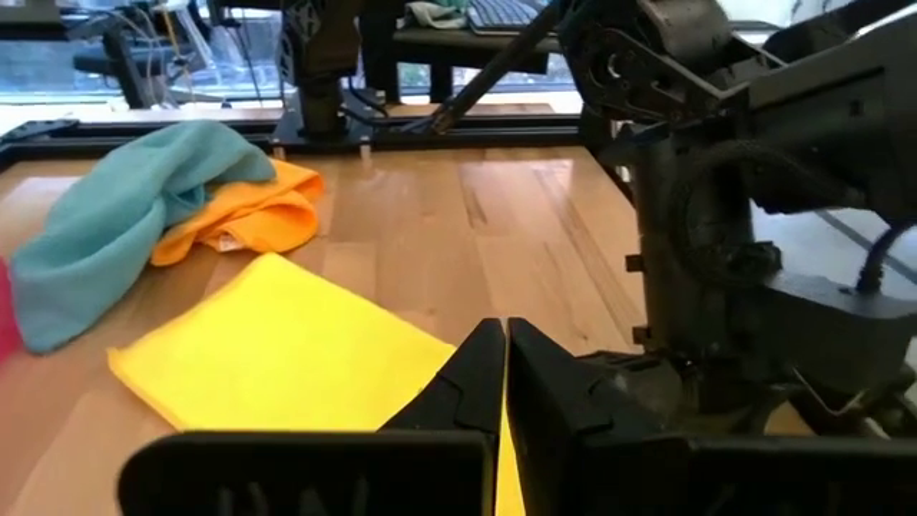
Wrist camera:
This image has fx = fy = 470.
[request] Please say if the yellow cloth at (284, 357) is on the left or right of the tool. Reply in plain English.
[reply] Relative to the end effector, the yellow cloth at (284, 357) falls on the left.
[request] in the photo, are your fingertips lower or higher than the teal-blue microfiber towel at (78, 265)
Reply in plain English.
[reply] In the photo, the fingertips appear lower than the teal-blue microfiber towel at (78, 265).
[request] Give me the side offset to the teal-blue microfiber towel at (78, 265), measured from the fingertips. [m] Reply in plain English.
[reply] Taken left-right from the claw, the teal-blue microfiber towel at (78, 265) is located 0.290 m to the left.
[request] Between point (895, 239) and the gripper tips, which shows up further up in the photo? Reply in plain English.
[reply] In the photo, point (895, 239) appears further up.
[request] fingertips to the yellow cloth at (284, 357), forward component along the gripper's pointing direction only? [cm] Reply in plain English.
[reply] The remaining forward travel before the fingers are even with the yellow cloth at (284, 357) is 19.1 cm.
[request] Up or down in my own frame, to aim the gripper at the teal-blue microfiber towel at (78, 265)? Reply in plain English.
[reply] To aim directly at the teal-blue microfiber towel at (78, 265), the end effector must shift, in its own frame, down.
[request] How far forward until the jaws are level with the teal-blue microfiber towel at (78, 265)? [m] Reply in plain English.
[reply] To be level with the teal-blue microfiber towel at (78, 265), the gripper must still advance 0.214 m.
